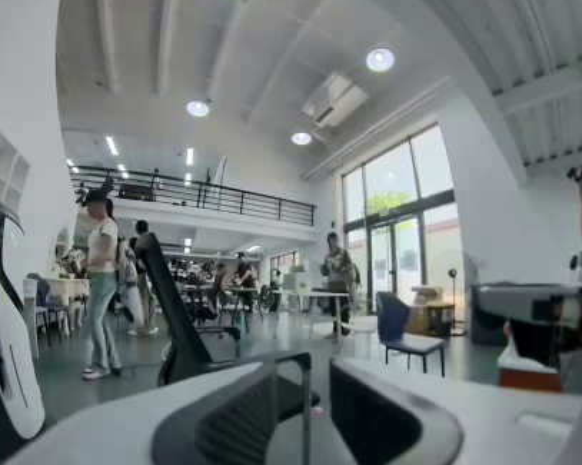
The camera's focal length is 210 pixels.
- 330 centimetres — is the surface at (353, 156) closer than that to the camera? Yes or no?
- no
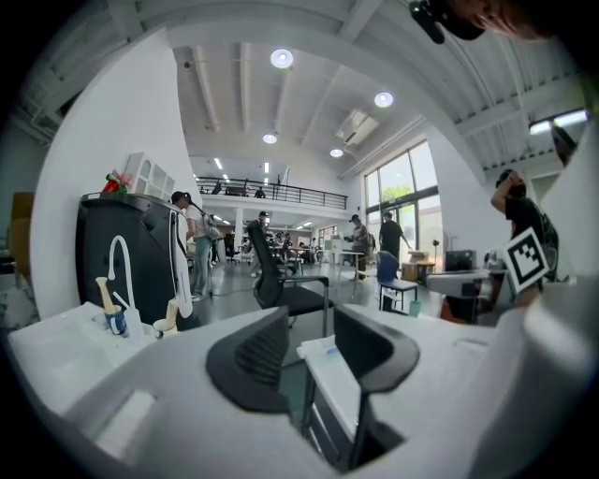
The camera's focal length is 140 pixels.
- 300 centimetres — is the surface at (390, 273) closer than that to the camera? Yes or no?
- yes
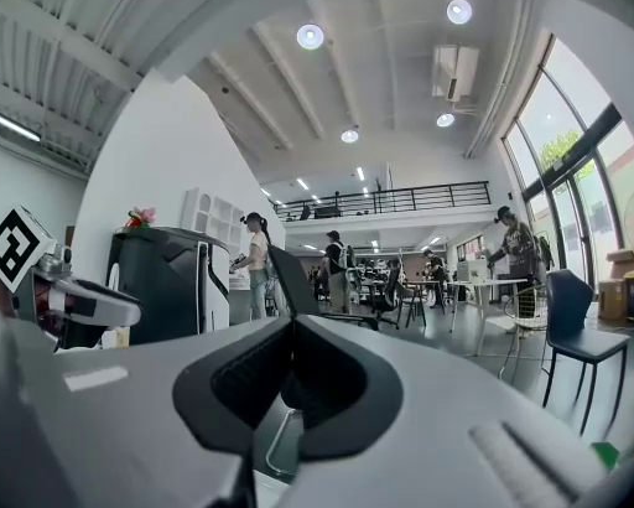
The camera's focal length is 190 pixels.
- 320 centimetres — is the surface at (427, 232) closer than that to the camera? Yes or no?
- no
